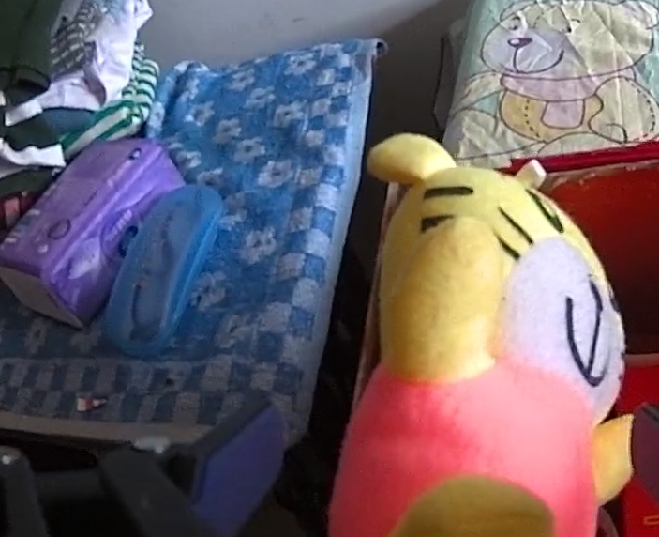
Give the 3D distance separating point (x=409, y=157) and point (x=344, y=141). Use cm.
I'd say 33.2 cm.

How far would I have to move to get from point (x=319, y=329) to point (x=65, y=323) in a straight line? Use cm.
Approximately 22.4 cm.

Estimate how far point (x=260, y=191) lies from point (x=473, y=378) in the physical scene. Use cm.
Roughly 39.1 cm.

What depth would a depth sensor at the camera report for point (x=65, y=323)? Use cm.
That's 53.7 cm.

